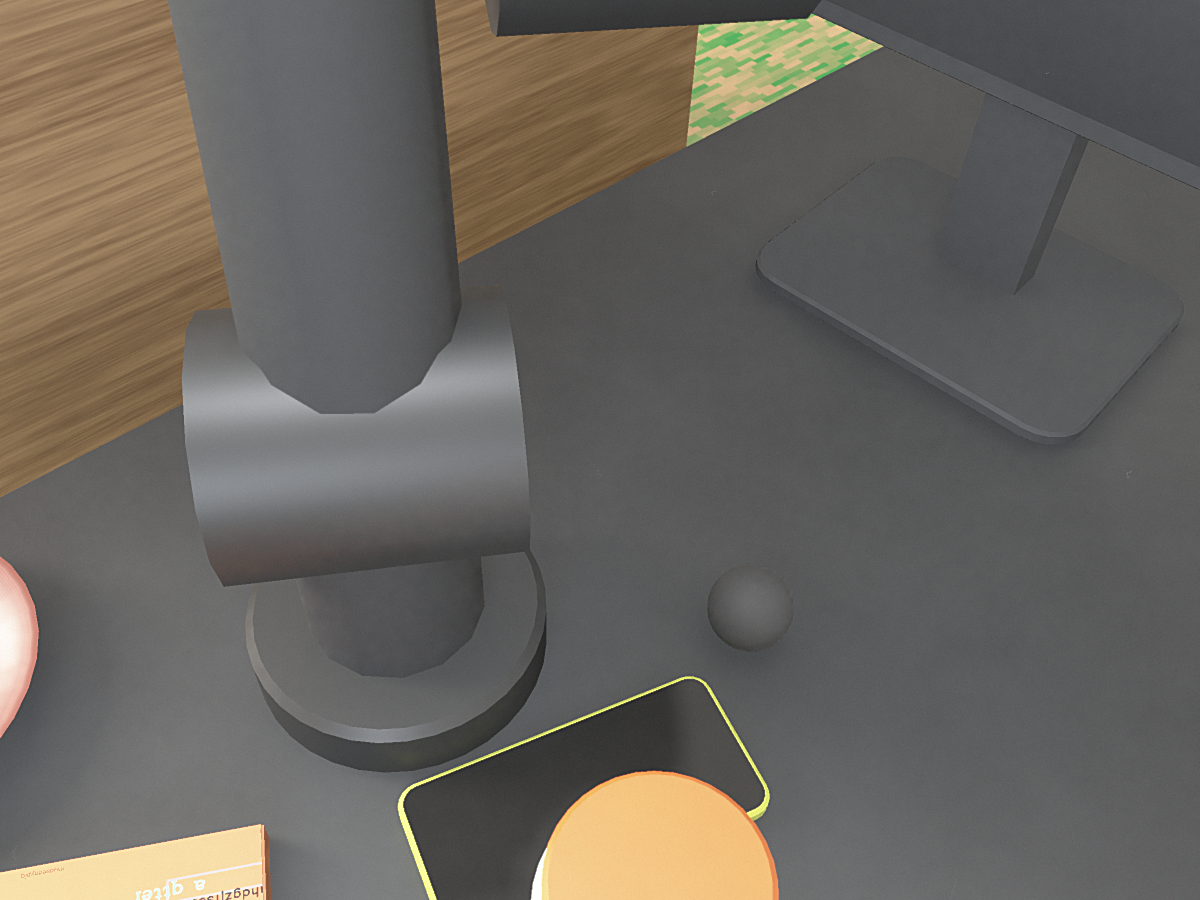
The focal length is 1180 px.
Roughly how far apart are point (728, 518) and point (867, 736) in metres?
0.132

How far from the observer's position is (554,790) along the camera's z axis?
1.619ft

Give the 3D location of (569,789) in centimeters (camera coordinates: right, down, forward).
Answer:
(-1.3, 14.3, 49.4)

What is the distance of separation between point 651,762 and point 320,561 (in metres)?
0.178

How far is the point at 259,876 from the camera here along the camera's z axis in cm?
46.1

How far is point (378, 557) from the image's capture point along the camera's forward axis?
1.362 feet

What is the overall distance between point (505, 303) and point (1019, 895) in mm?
317

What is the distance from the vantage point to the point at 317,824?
48.9 cm

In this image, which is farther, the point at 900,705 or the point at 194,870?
the point at 900,705

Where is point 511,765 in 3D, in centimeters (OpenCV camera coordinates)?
(-3.8, 13.4, 50.0)

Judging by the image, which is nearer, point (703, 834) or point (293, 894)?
point (703, 834)

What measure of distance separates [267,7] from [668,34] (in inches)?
34.30

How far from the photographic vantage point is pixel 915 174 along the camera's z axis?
2.569 ft

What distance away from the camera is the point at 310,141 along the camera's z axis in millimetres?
336

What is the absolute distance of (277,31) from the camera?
31.9cm

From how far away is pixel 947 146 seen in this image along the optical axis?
2.699ft

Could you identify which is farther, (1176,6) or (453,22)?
(453,22)
